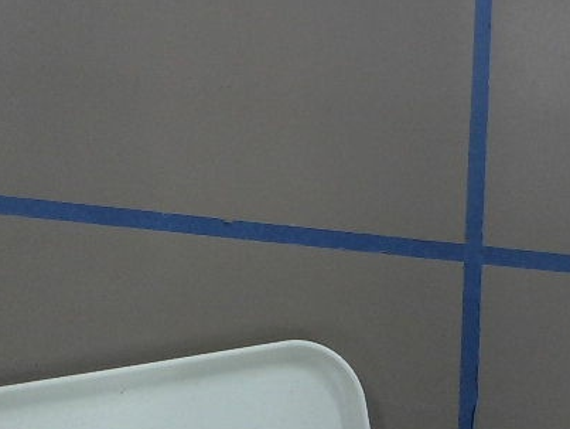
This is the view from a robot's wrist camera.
Is the spot at (116, 51) in excess of 500 millimeters from the lens? (yes/no) Answer: no
I want to know how far the spot at (24, 324) is from the camera. Answer: 335 millimeters
What's the distance to the spot at (130, 288) from the camera position? Answer: 341 millimeters
How much distance separates the camera from the spot at (64, 237)? Answer: 345 millimeters
The spot at (40, 132) — depth? Answer: 355 millimeters
Camera-to-spot at (14, 408) range? Answer: 326 millimeters
how far between the spot at (24, 324) and the spot at (116, 51) Answer: 153 millimeters
Say the depth of the spot at (65, 36). Answer: 367 millimeters
